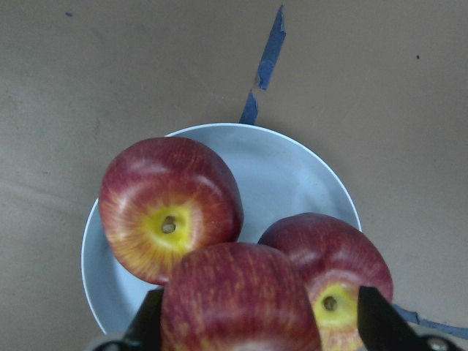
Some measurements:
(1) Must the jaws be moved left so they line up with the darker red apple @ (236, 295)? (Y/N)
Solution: Y
